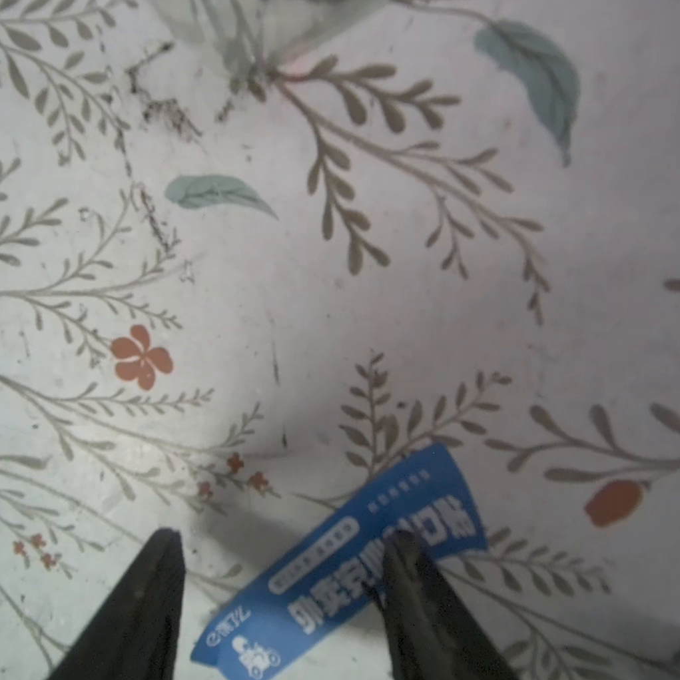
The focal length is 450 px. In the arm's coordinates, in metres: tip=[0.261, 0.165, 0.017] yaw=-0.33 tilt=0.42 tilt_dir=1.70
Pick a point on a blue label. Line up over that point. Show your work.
Blue label: at (332, 577)
Spot straight below the gripper: (290, 538)
Gap right in the picture: about 0.010 m
Gap up in the picture: about -0.007 m
Picture right, in the arm's axes = (cos(yaw), sin(yaw)) = (cos(-0.33), sin(-0.33)) = (0.946, -0.324)
Picture up, in the arm's axes = (-sin(yaw), cos(yaw)) = (0.324, 0.946)
Move = gap right * picture right + gap up * picture up = 0.010 * (0.946, -0.324) + (-0.007) * (0.324, 0.946) = (0.007, -0.010) m
New position = tip + move = (0.261, 0.165) + (0.007, -0.010) = (0.268, 0.155) m
Distance to move = sqrt(0.007^2 + (-0.010)^2) = 0.012 m
Lined up before moving (within 0.02 m)? 0.012 < 0.02, so yes
